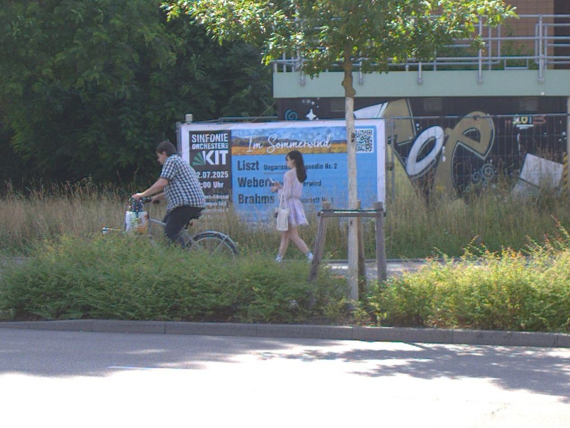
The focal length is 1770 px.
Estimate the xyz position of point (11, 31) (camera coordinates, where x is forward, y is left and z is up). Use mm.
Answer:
(29537, 4586, 3045)

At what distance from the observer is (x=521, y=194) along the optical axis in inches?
1056

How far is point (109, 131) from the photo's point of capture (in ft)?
118

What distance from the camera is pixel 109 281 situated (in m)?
18.6

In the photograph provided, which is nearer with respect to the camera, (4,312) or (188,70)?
(4,312)

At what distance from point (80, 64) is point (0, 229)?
148 inches

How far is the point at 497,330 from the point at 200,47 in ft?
65.3

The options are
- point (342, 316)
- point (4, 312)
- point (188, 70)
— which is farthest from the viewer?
point (188, 70)

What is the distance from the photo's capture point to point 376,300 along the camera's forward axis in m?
18.5

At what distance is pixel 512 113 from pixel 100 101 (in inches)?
446

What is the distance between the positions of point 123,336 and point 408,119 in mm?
10685

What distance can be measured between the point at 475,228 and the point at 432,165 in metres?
2.97

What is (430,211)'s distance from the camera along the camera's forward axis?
26205 mm

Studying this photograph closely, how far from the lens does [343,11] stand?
17.8 meters

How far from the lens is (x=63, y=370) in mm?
14612

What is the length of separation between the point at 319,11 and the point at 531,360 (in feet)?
14.2

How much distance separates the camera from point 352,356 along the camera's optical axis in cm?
1587

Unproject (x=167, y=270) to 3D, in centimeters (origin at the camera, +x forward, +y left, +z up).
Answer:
(1868, 125, -59)

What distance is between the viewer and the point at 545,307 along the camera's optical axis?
17.0 m

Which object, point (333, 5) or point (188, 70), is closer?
point (333, 5)

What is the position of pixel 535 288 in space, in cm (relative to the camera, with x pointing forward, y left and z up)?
(1713, -240, -71)

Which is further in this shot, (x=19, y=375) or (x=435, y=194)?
(x=435, y=194)

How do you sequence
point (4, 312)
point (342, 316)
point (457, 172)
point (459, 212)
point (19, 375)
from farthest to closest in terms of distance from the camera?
point (457, 172) > point (459, 212) > point (4, 312) > point (342, 316) > point (19, 375)
